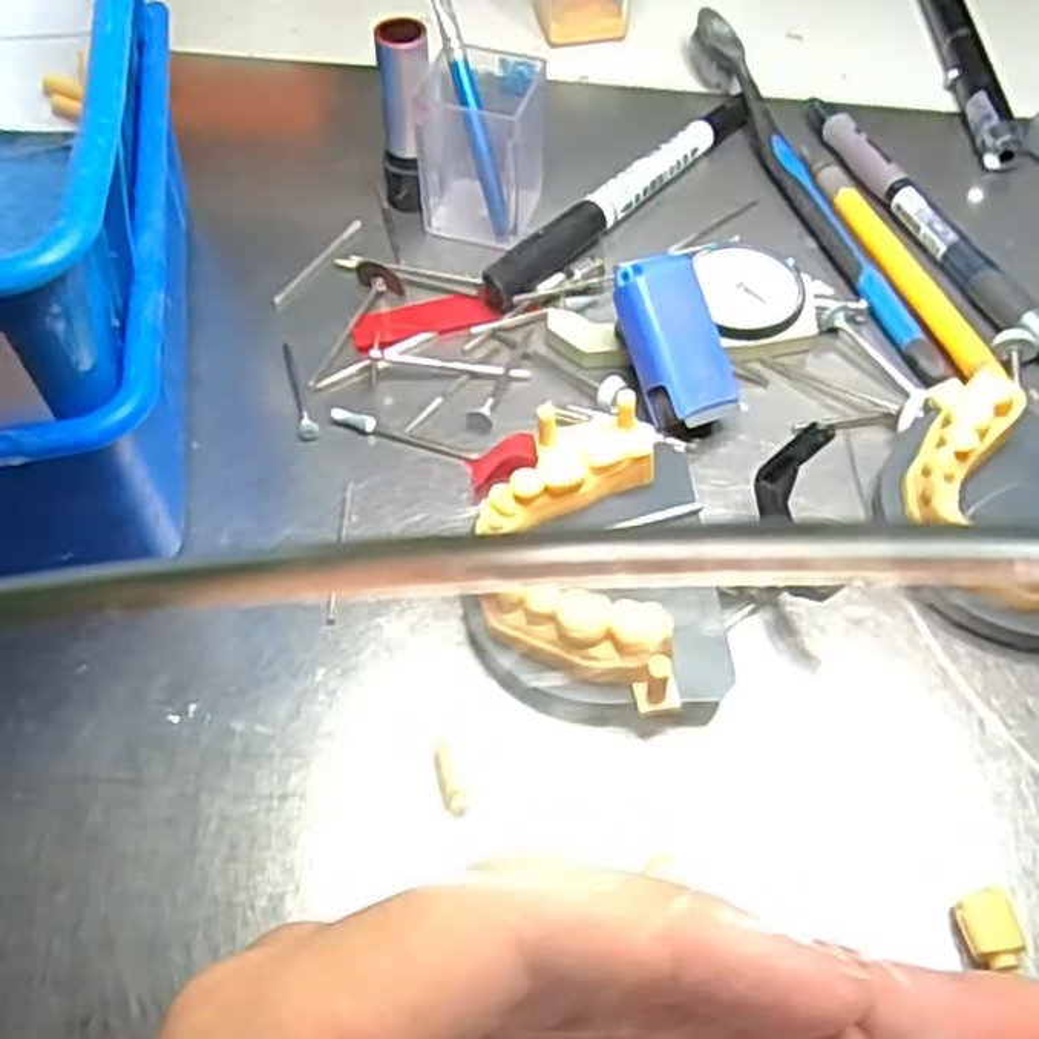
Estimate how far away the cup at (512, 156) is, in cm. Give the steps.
Edges: (481, 47), (476, 244)
True size across the line of sight ≈ 6.3 cm
Size in the image = √((481 - 476)² + (244 - 47)²) = 197 px
Focal length ≈ 1000 px
Depth = focal length · true size / size in the image = 1000 · 6.3 / 197 = 32.0 cm
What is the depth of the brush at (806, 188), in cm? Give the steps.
Edges: (697, 15), (931, 384)
True size across the line of sight ≈ 14.6 cm
Size in the image = √((931 - 697)² + (384 - 15)²) = 437 px
Depth = focal length · true size / size in the image = 1000 · 14.6 / 437 = 33.4 cm
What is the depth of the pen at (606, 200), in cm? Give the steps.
Edges: (483, 296), (747, 112)
True size across the line of sight ≈ 10.7 cm
Size in the image = √((747 - 483)² + (296 - 112)²) = 322 px
Depth = focal length · true size / size in the image = 1000 · 10.7 / 322 = 33.2 cm
